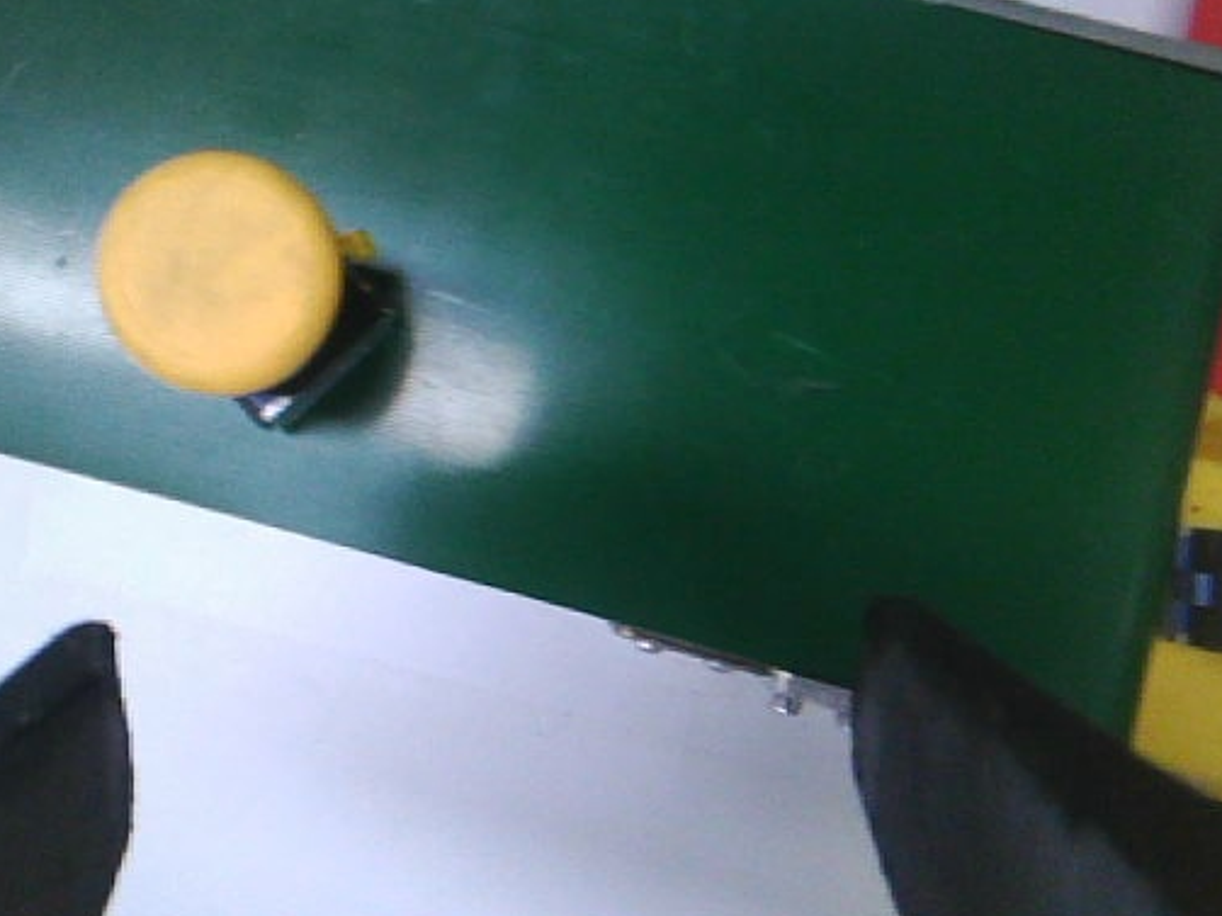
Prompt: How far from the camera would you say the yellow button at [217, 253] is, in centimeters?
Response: Roughly 18.5cm.

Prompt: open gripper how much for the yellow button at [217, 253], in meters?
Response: About 0.038m, judging by the image.

